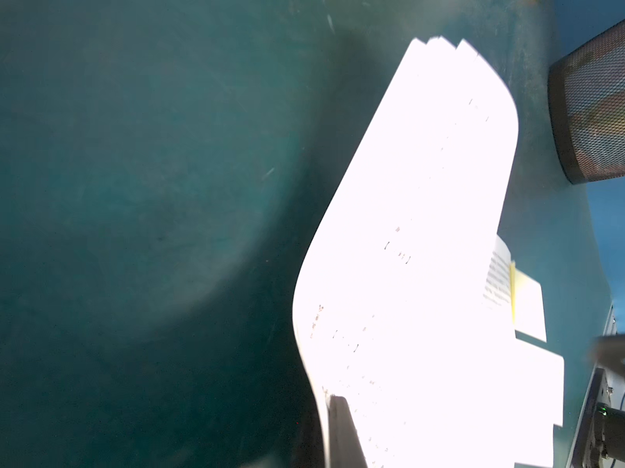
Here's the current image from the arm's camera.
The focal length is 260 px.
### I want the one farther from the camera, the point at [313, 289] or the point at [429, 250]. Answer in a sentence.
Given the point at [313, 289] and the point at [429, 250], the farther one from the lens is the point at [429, 250].

### Need depth of the point at [531, 24] from the camera. I need it in cm. Answer in a sentence.
Looking through the camera, the point at [531, 24] is about 30.6 centimetres away.

### Kindly provide the distance between the point at [288, 262] and the point at [313, 289]. I need it in cm. Answer in a sentence.
A straight line from the point at [288, 262] to the point at [313, 289] would be 1.5 centimetres long.

